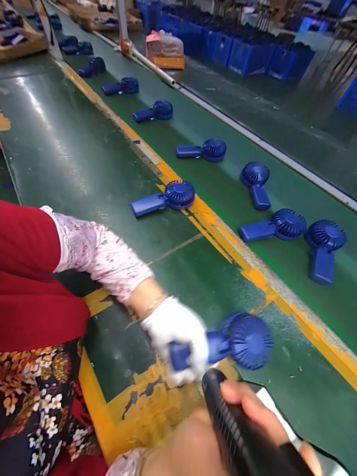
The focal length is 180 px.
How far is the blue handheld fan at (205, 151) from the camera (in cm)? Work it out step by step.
Edges: (175, 147), (225, 151)
Actual size ~ 18.6 cm
Size in the image = sqrt((225 - 175)**2 + (151 - 147)**2) = 50 px
Depth = focal length * actual size / size in the image = 180 * 18.6 / 50 = 67.0 cm
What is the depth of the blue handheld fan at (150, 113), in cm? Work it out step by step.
Edges: (132, 113), (172, 109)
Actual size ~ 17.7 cm
Size in the image = sqrt((172 - 132)**2 + (113 - 109)**2) = 40 px
Depth = focal length * actual size / size in the image = 180 * 17.7 / 40 = 79.7 cm
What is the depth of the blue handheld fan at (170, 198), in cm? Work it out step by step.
Edges: (130, 203), (195, 192)
Actual size ~ 18.6 cm
Size in the image = sqrt((195 - 130)**2 + (203 - 192)**2) = 66 px
Depth = focal length * actual size / size in the image = 180 * 18.6 / 66 = 50.7 cm
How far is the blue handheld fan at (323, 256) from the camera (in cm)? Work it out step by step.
Edges: (330, 220), (311, 280)
Actual size ~ 16.1 cm
Size in the image = sqrt((330 - 311)**2 + (280 - 220)**2) = 63 px
Depth = focal length * actual size / size in the image = 180 * 16.1 / 63 = 46.0 cm
